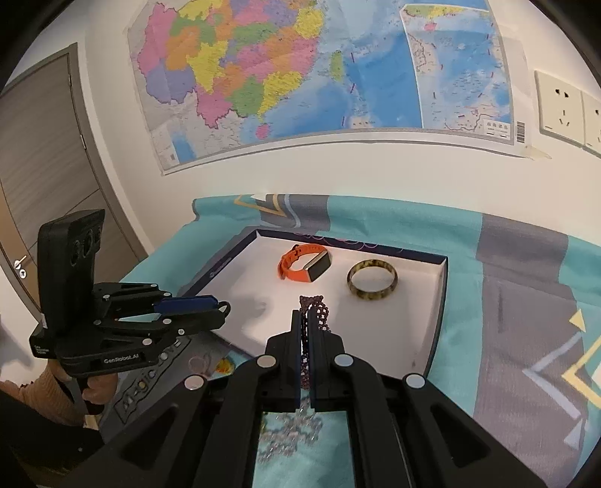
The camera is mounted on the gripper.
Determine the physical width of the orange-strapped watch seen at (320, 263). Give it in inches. Around 2.7 in across.
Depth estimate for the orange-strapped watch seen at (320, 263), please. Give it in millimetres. Maybe 292 mm.
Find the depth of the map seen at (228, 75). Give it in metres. Depth: 0.318 m.
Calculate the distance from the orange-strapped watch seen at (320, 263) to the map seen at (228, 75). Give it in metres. Best guess: 0.393 m.
